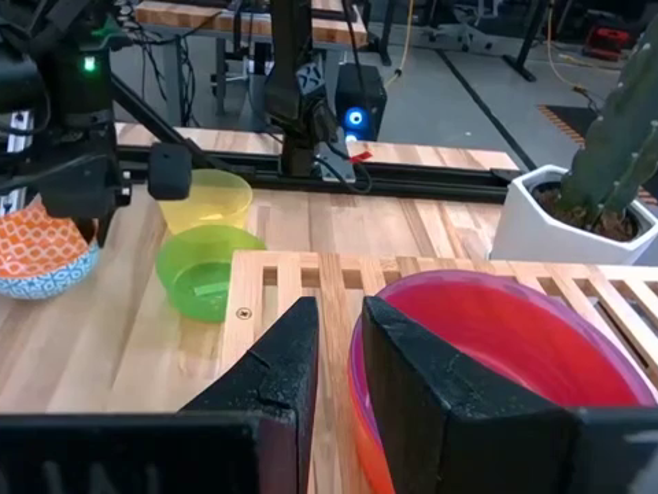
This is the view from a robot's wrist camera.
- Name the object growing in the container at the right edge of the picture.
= a cactus
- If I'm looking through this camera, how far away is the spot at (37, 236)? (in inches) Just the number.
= 17.8
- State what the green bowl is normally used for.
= It is normally used for holding or serving food.
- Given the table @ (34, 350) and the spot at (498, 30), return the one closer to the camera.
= table @ (34, 350)
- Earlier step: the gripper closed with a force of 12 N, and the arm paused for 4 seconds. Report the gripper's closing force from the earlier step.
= 12 N
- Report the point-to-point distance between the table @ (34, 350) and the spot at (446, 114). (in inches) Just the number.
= 132.0
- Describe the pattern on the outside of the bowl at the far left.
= blue and white pattern
